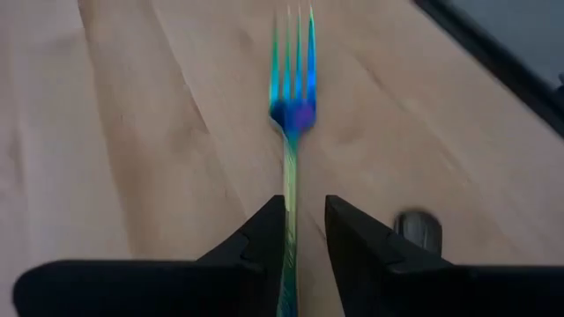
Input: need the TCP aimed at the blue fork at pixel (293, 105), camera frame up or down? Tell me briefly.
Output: Needs to go up.
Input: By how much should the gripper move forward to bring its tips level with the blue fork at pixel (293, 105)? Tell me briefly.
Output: 4.4 centimeters from the fingertips.
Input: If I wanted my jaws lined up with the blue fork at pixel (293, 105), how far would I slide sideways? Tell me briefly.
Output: Around 0.5 centimeters left.
